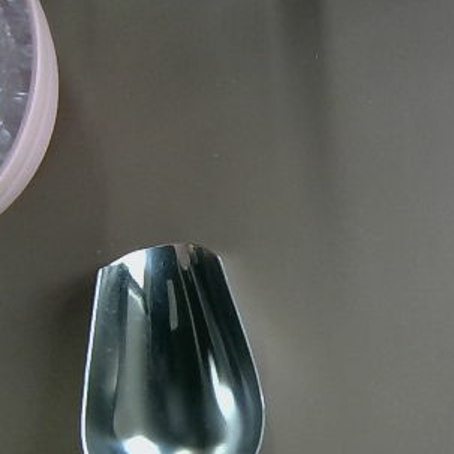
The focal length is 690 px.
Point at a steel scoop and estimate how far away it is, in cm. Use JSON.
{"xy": [171, 420], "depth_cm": 37.5}
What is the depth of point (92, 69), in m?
0.41
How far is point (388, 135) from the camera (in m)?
0.40
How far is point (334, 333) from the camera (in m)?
0.40
